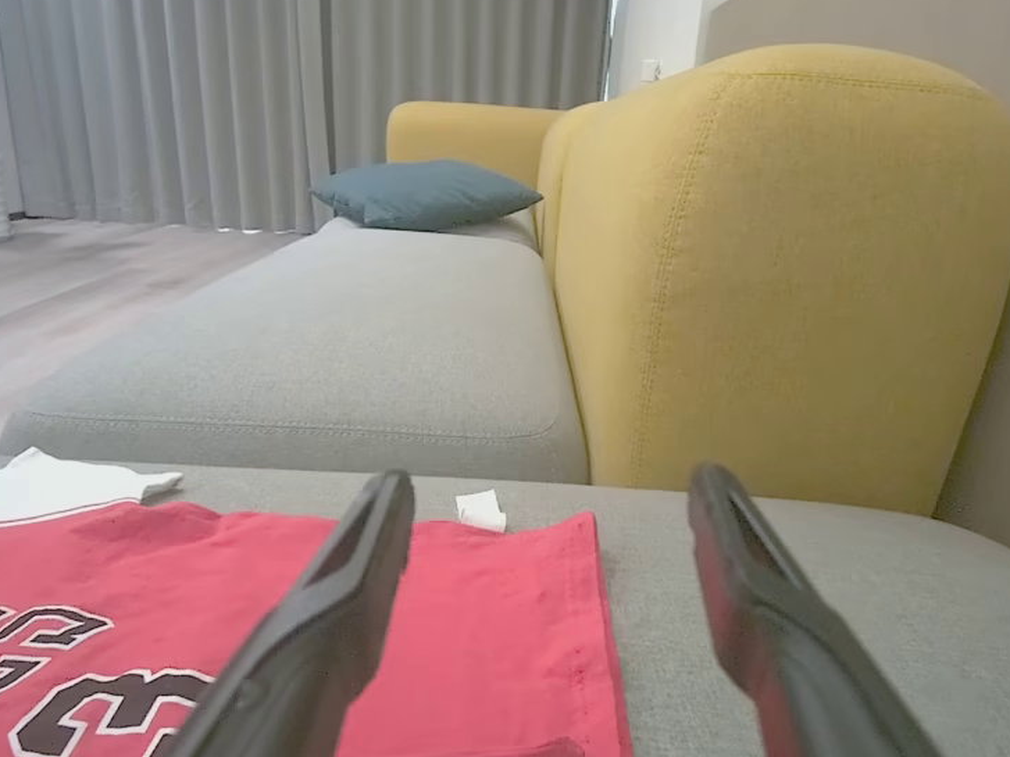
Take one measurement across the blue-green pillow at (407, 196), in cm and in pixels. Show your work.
Real size ≈ 54.1 cm
Opposite edges: (323, 202), (532, 189)
Apparent size = √((532 − 323)² + (202 − 189)²) = 209 px
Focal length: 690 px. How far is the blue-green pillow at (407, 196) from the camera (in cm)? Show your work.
Distance from the camera = focal length × real size ÷ apparent size = 690 × 54.1 ÷ 209 = 178.6 cm
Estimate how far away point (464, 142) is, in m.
2.686
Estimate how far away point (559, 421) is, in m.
0.693
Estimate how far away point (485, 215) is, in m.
1.732
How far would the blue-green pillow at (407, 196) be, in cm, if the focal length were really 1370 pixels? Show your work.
Distance from the camera = focal length × real size ÷ apparent size = 1370 × 54.1 ÷ 209 = 354.6 cm
